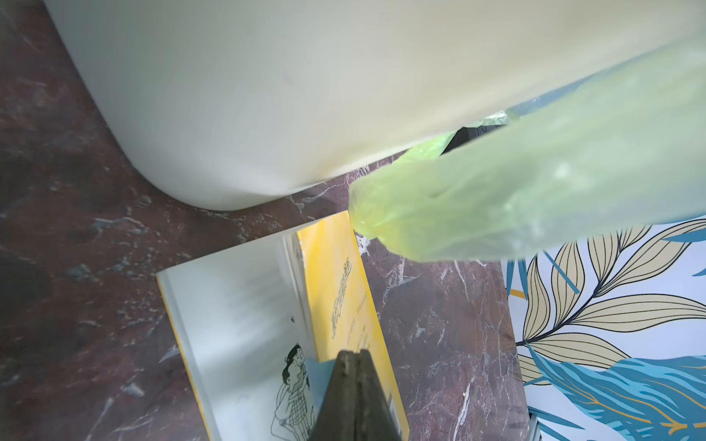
I need to know which is nearer the camera, point (x=452, y=316) or point (x=60, y=290). -> The closer one is point (x=60, y=290).
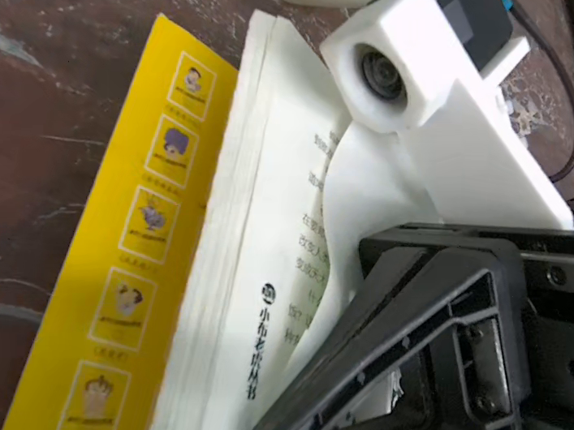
I need to know which is nearer the camera, point (x=441, y=129) or point (x=528, y=97). -> The closer one is point (x=441, y=129).
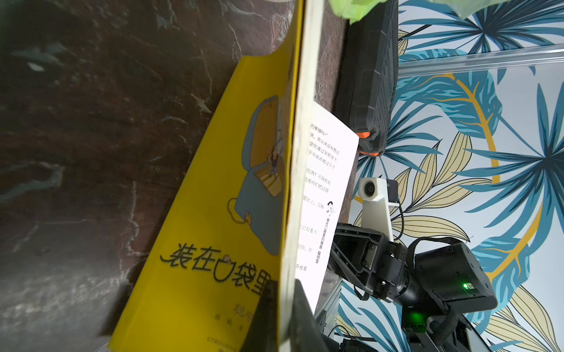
I need to know which is nearer the camera, point (x=171, y=277) or point (x=513, y=19). -> The closer one is point (x=171, y=277).
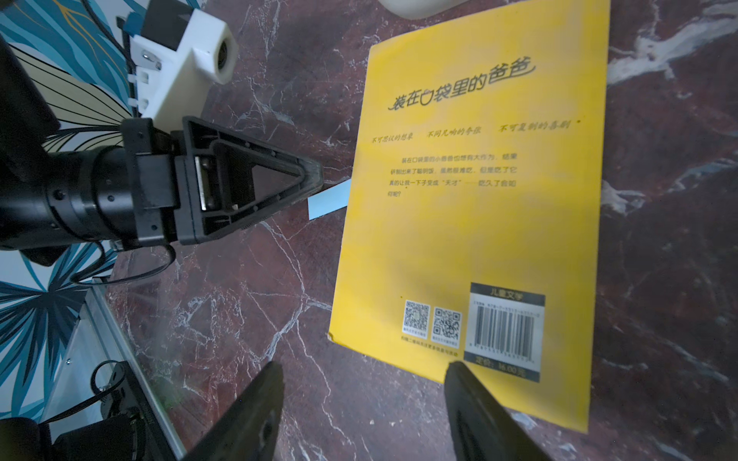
I need to know which is nearer the camera, point (x=264, y=392) or point (x=162, y=134). -> The closer one is point (x=264, y=392).
